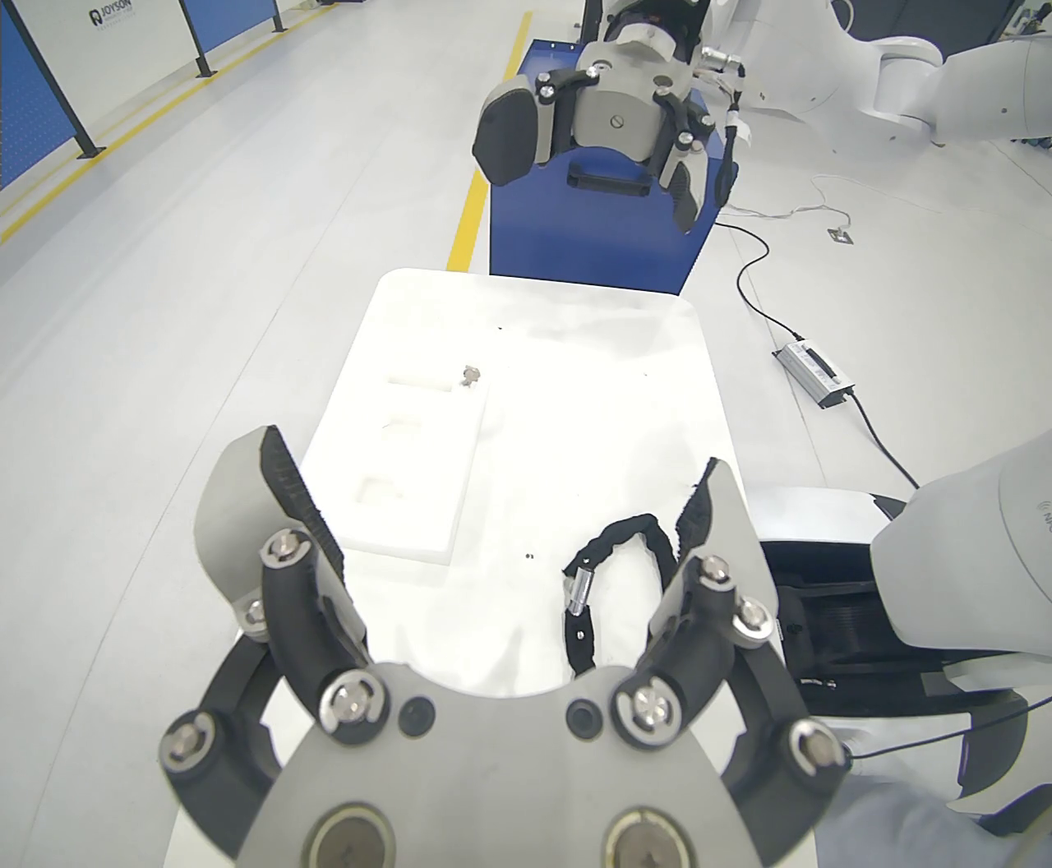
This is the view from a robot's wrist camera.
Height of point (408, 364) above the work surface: 0.031 metres
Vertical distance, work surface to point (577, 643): 0.017 metres
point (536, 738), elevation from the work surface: 0.399 metres
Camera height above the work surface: 0.464 metres
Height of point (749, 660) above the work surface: 0.384 metres
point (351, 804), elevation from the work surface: 0.399 metres
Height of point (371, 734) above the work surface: 0.398 metres
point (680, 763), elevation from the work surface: 0.400 metres
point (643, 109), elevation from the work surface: 0.388 metres
